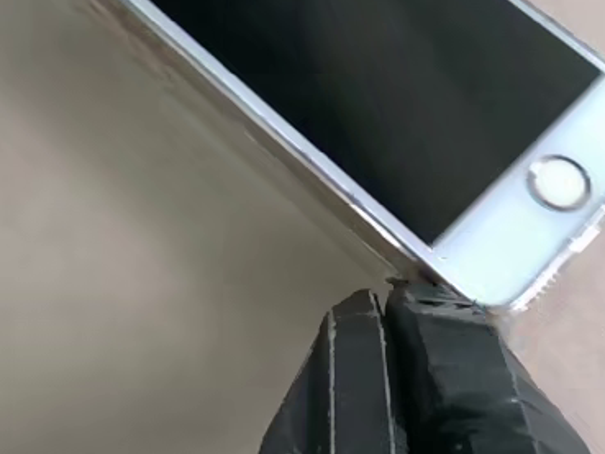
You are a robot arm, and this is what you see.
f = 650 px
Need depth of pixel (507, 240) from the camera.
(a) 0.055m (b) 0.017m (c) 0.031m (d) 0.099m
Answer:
d
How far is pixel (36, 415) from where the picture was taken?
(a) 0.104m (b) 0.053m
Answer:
a
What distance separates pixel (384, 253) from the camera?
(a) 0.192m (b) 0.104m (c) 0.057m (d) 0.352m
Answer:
b
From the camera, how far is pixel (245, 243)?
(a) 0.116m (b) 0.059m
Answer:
a
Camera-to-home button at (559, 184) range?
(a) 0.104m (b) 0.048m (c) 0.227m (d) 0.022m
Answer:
a
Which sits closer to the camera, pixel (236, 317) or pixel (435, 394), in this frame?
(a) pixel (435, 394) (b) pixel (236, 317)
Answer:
a
